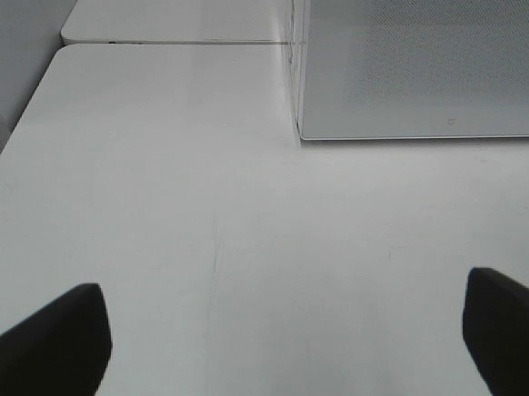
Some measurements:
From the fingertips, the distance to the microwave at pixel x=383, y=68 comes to 38.8 cm.
